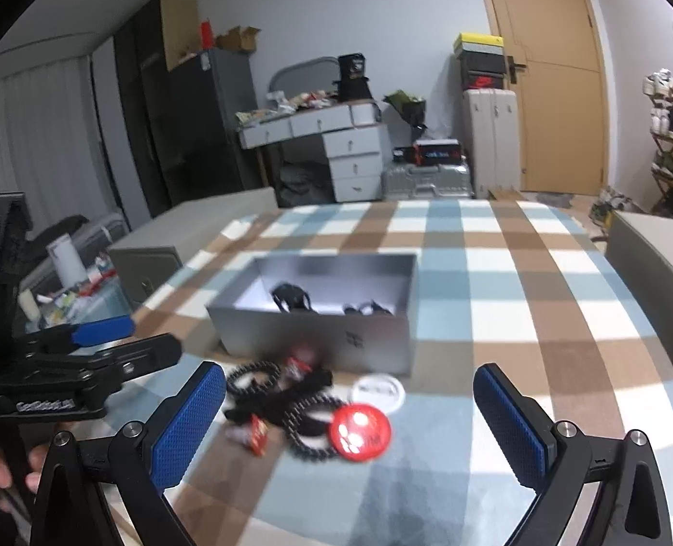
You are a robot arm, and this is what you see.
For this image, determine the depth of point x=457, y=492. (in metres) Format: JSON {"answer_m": 0.130}
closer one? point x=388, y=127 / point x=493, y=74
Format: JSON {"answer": "point x=493, y=74"}
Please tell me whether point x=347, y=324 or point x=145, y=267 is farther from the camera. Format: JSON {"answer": "point x=145, y=267"}
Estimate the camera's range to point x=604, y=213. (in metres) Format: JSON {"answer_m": 1.132}
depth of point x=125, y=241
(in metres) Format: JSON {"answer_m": 0.680}
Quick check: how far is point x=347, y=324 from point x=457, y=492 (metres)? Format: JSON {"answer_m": 0.137}
